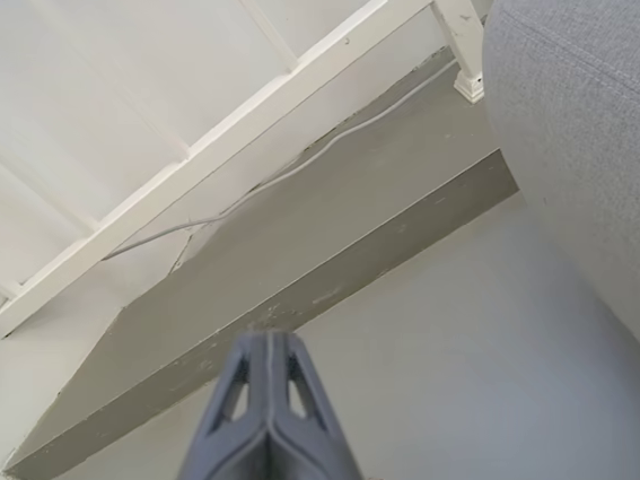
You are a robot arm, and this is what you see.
Along the camera's viewing axis, point (x=375, y=227) is 73.1 cm out.
From where the picture was taken, point (x=606, y=27) is about 31.1 cm away.
Point (x=124, y=234) appears at a camera distance of 81.3 cm.
Judging by eye, point (x=410, y=99) is 89.3 cm from the camera.
The nearer to the camera, of point (x=108, y=359) and point (x=595, y=263), is point (x=595, y=263).
The distance from the camera to point (x=190, y=298) is 89.5 cm.
